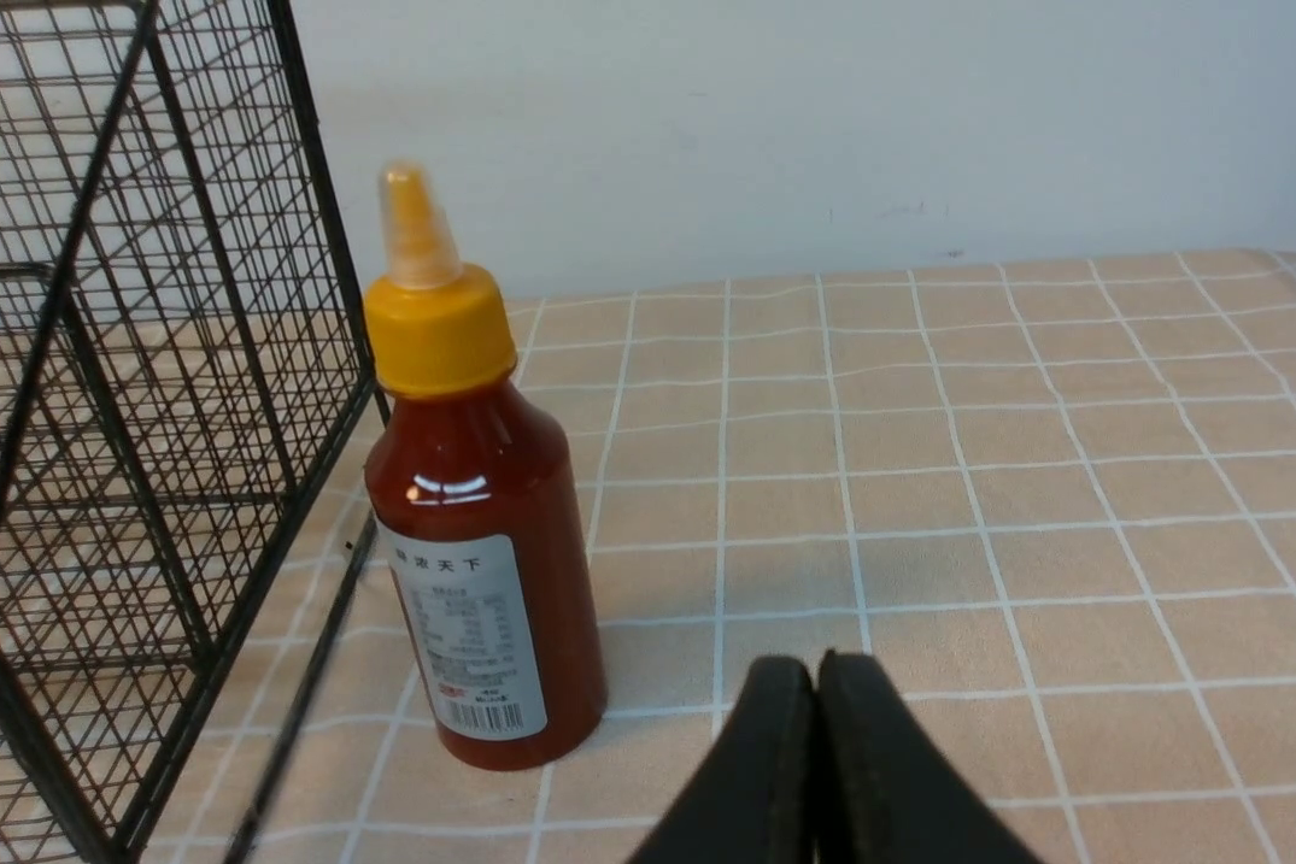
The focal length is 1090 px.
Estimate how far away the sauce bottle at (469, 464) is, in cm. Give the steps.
Real span ≈ 5.0 cm
Edges: (368, 493), (566, 437)
Span in the image = sqrt((566 - 368)^2 + (493 - 437)^2) = 206 px
Distance from the camera = focal length * real span / span in the image = 1090 * 5.0 / 206 = 26.5 cm
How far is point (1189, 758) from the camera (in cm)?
30.6
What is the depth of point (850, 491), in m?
0.415
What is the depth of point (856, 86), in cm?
54.3
